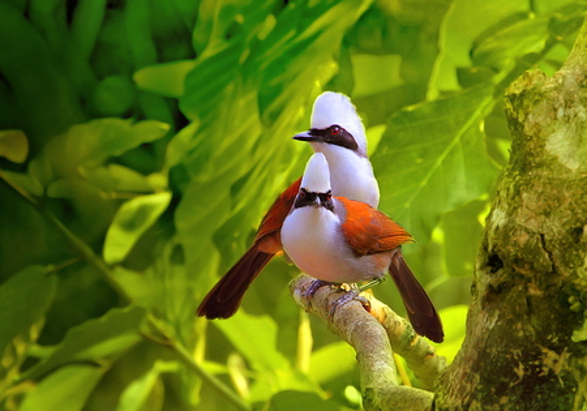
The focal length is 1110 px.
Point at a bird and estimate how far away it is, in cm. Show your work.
Pixel: (346, 183)
Edges: (210, 319), (359, 118)
Apparent size = sqrt((359 - 210)^2 + (319 - 118)^2) = 250 px
True size ≈ 26.0 cm
Depth = focal length * true size / apparent size = 1110 * 26.0 / 250 = 115.4 cm
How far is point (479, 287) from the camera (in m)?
0.902
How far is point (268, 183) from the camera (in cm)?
151.4
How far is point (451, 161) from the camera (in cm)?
143.7
